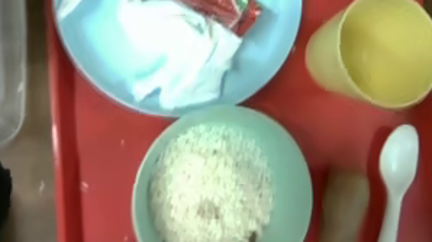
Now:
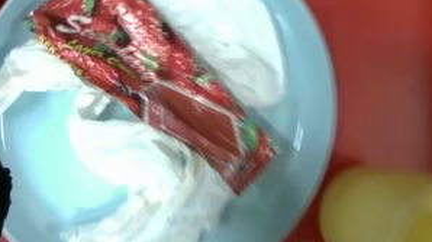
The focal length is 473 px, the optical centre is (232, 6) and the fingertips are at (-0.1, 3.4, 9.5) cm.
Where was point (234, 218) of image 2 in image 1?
[242, 67]
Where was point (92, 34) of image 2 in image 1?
out of view
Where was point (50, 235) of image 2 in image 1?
[120, 87]
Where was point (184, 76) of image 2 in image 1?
out of view
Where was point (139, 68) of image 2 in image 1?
out of view
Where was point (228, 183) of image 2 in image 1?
[233, 31]
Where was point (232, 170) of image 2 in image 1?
[234, 23]
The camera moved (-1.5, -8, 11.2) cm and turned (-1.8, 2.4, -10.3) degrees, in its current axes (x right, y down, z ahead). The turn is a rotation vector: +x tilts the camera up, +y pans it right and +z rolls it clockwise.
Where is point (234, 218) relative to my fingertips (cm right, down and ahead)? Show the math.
In image 1: (242, 67)
Lens distortion: small
Without the rotation = (242, 67) rotated by (1.8, -2.4, 10.3) degrees = (213, 51)
Disparity in y = 51 − 218 = -167 px
Pixels from centre = 51 − 6 = 45 px
Depth = (focal length × move down − pixels from centre × move ahead) ÷ disparity = (473 × (-8) − 45 × 11.2) ÷ (-167) = (-3784 − 504) ÷ (-167) = -4288 ÷ (-167) = 25.7 cm
Right of the camera = (x − centre x) × depth ÷ focal length = (234 − 232) × 25.7 ÷ 473 = 0.1 cm
Down from the camera = (y − centre y) × depth ÷ focal length = (218 − 6) × 25.7 ÷ 473 = 11.5 cm
Offset = (right, down, depth) − fingertips = (0.1, 11.5, 25.7) − (-0.1, 3.4, 9.5) = (0.2, 8.1, 16.2) cm
Would the fingertips close on that exact spot? no
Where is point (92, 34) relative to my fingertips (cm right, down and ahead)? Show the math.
In image 1: out of view, so can't triangulate
Depth ≈ 23.4 cm
Right of the camera = (x − centre x) × depth ÷ focal length = (92 − 232) × 23.4 ÷ 473 = -6.9 cm
Down from the camera = (y − centre y) × depth ÷ focal length = (34 − 6) × 23.4 ÷ 473 = 1.4 cm
Offset = (right, down, depth) − fingertips = (-6.9, 1.4, 23.4) − (-0.1, 3.4, 9.5) = (-6.8, -2.0, 13.9) cm
Would the fingertips close on that exact spot? no
